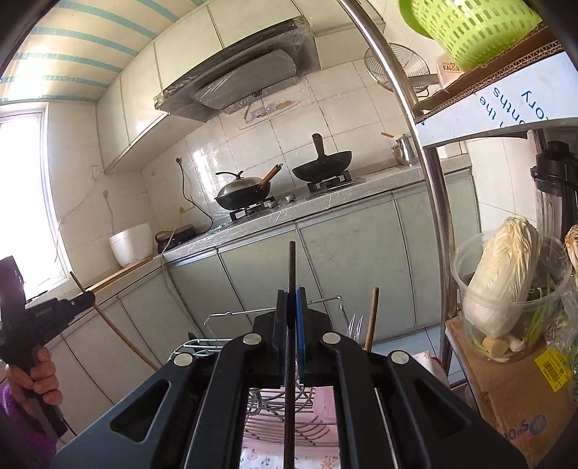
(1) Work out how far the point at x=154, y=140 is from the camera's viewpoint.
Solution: about 49.2 inches
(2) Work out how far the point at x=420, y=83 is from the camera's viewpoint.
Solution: about 10.6 inches
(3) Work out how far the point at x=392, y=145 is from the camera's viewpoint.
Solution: about 46.4 inches
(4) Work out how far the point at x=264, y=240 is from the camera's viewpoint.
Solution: about 36.4 inches
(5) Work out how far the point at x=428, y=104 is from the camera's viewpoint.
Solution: about 8.4 inches
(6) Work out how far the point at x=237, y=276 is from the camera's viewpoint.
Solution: about 39.6 inches
